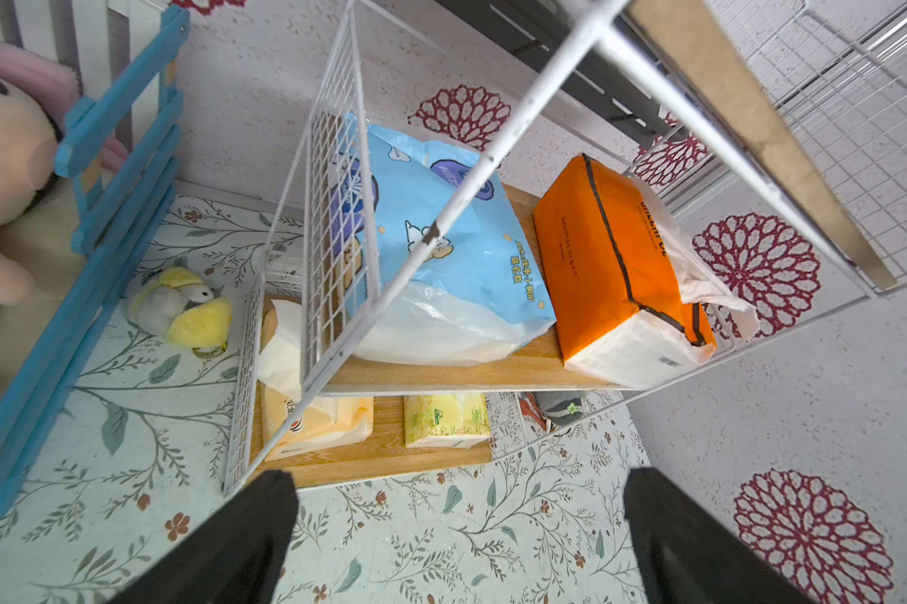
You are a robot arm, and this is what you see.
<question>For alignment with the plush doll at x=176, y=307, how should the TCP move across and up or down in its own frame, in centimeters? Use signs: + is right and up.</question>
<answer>-25.4, -7.5</answer>
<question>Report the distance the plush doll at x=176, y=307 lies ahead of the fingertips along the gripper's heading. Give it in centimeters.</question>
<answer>21.3</answer>
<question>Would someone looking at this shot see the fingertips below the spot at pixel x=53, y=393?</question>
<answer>yes</answer>
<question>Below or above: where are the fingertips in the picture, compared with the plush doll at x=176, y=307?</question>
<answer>below</answer>
